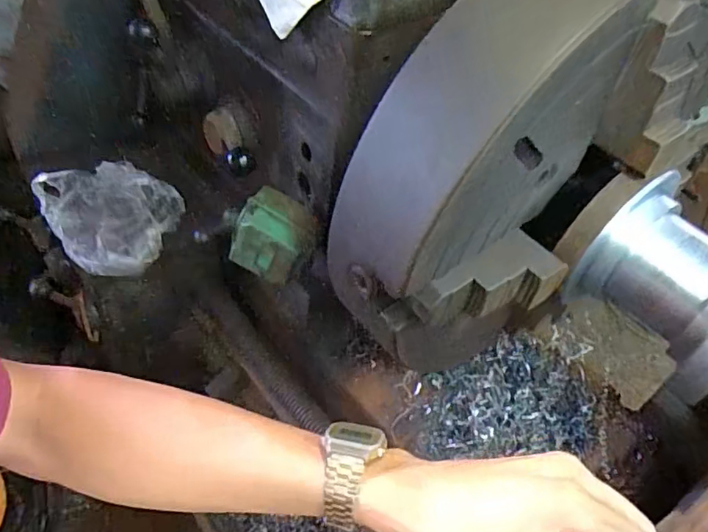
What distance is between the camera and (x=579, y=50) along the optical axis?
416mm

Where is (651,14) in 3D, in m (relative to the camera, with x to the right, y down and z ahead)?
(0.235, -0.199, 0.450)

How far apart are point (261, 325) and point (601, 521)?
67.4 cm

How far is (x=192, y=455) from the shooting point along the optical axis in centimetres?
32.4

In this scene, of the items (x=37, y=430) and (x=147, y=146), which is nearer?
(x=37, y=430)

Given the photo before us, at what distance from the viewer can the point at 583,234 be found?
0.55m

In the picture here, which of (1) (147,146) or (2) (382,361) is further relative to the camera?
(1) (147,146)

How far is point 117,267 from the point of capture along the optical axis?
0.81 m

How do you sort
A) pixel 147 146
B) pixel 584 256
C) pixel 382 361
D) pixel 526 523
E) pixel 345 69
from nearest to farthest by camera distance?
pixel 526 523, pixel 584 256, pixel 345 69, pixel 382 361, pixel 147 146

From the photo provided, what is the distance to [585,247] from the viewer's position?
544mm

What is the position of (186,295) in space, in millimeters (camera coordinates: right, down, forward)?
(-268, 48, 896)

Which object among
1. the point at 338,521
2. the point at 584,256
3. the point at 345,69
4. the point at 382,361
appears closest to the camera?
the point at 338,521

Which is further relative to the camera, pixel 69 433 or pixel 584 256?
pixel 584 256

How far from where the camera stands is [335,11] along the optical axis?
21.32 inches

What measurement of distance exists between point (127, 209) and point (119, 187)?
0.04 meters

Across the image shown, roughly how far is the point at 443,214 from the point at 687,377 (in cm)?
25.9

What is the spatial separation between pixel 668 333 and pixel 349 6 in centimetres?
43.1

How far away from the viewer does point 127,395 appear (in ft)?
1.14

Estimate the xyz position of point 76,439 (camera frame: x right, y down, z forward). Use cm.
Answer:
(-16.5, 10.2, 33.0)

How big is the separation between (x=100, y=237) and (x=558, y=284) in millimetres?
632

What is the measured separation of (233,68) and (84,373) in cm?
44.8

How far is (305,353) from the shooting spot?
88.0 centimetres

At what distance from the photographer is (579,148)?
537mm
